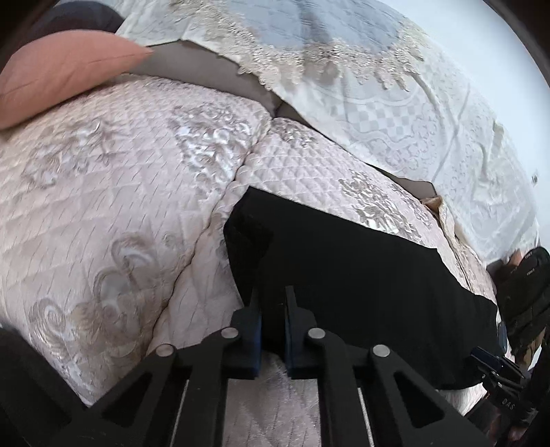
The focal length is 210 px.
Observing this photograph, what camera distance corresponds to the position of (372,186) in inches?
14.93

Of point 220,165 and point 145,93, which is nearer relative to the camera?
point 220,165

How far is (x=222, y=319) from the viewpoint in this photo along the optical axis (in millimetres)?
122

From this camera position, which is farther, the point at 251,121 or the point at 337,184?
the point at 251,121

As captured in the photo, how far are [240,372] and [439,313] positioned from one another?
0.252 m

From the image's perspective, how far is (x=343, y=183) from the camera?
0.327 meters

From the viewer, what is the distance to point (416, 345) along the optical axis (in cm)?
14.8

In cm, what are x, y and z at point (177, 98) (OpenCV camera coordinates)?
(-18.2, -26.8, 31.5)

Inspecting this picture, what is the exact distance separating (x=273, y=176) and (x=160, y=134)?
0.524 ft

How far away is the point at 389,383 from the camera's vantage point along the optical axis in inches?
1.87

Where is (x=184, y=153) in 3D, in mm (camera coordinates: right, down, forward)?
(-100, -95, 216)

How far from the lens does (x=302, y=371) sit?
2.54 inches

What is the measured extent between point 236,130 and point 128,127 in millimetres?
184

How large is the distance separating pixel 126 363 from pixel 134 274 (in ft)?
0.198

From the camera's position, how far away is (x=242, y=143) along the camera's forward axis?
31.0 cm

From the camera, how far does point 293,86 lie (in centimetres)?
42.2
